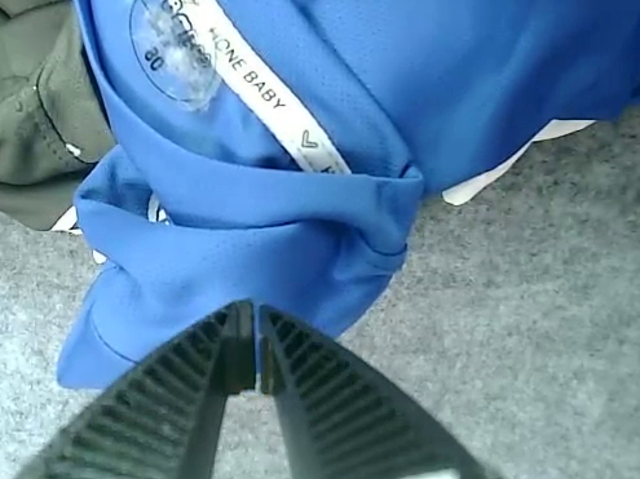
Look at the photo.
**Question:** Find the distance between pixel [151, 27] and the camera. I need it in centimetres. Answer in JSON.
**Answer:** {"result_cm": 14.3}

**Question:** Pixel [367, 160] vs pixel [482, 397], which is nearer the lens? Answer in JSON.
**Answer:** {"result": "pixel [367, 160]"}

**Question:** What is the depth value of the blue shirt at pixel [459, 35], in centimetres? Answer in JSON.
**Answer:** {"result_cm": 14.0}

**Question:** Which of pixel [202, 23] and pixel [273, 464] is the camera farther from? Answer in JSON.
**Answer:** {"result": "pixel [273, 464]"}

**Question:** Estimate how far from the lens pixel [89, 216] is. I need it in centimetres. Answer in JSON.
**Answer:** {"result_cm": 15.3}

